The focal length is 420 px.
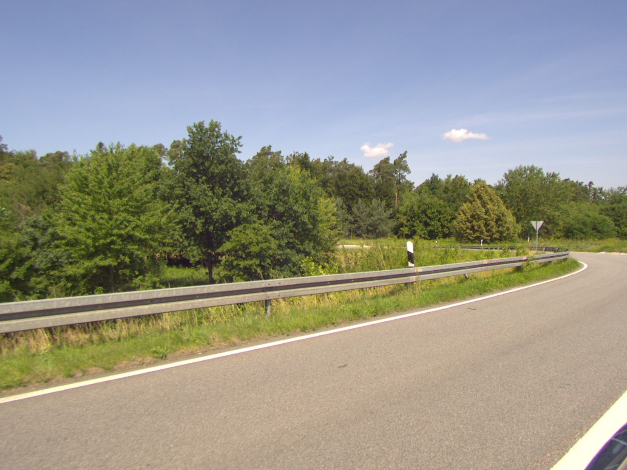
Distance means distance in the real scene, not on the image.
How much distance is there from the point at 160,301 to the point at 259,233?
821cm

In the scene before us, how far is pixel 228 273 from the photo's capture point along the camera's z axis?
2404cm

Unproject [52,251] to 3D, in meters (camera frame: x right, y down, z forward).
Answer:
(-12.24, 0.74, 18.97)

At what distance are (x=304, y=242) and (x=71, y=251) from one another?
1422 cm

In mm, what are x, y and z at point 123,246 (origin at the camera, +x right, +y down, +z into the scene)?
(-9268, 523, 20007)

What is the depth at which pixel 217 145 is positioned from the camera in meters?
26.2

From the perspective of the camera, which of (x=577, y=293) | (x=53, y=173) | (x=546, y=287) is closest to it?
(x=577, y=293)

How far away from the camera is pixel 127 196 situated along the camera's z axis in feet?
65.0

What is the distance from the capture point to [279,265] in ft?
93.3

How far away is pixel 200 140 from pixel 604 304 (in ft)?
71.5

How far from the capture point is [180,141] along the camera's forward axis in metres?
26.4

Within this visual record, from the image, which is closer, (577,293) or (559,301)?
(559,301)

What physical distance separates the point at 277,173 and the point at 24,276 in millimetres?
16028

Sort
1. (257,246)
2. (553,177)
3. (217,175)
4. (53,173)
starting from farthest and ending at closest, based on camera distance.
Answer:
(553,177) → (53,173) → (217,175) → (257,246)

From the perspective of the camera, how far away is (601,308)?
28.8 ft

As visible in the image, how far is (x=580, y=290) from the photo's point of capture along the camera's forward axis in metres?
11.6

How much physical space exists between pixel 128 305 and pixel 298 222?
41.8 ft

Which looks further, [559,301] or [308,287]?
[559,301]

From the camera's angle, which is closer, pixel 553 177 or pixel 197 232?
pixel 197 232

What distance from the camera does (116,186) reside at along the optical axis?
1951 cm

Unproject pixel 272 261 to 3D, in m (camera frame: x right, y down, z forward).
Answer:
(-2.69, 1.68, 27.21)

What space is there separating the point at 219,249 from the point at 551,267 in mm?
15807

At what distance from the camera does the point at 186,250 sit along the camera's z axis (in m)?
25.1
